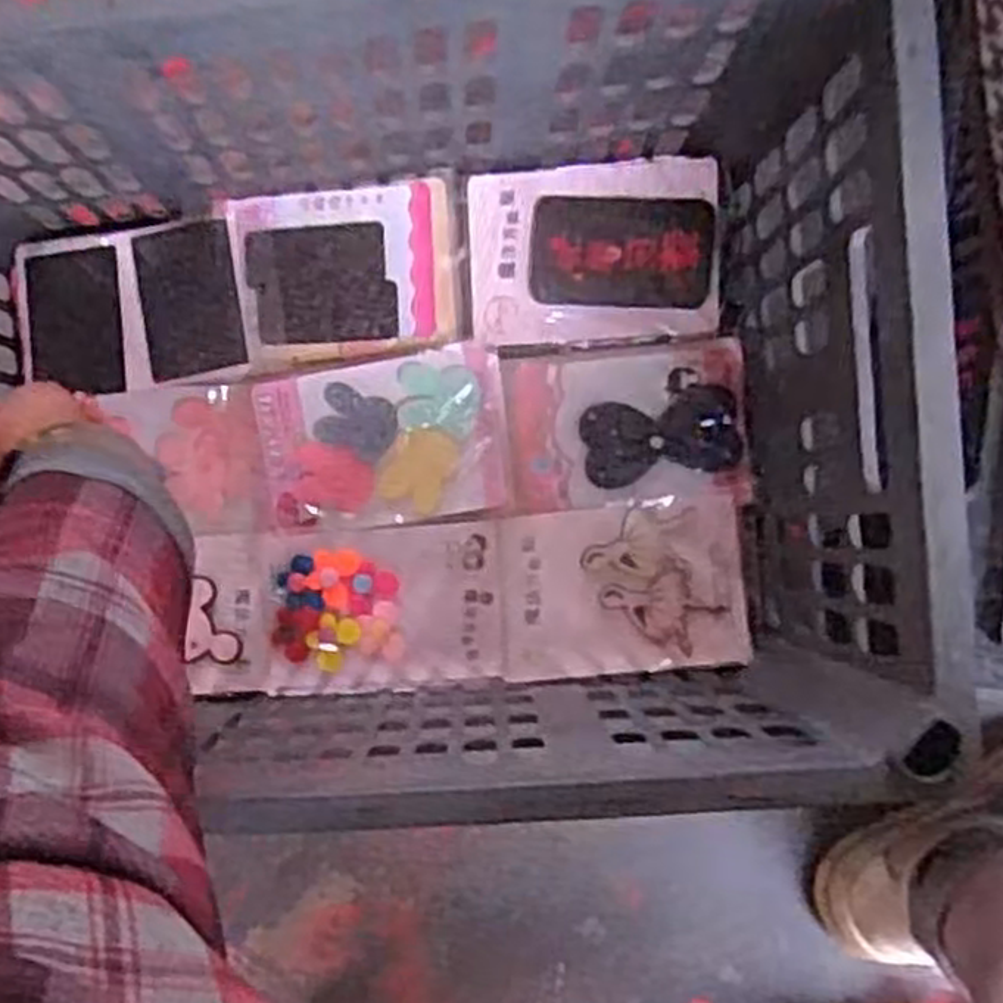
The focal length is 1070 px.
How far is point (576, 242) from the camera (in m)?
0.597
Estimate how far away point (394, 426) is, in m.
0.617
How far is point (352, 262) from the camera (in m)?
0.614
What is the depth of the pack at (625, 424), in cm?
61.1
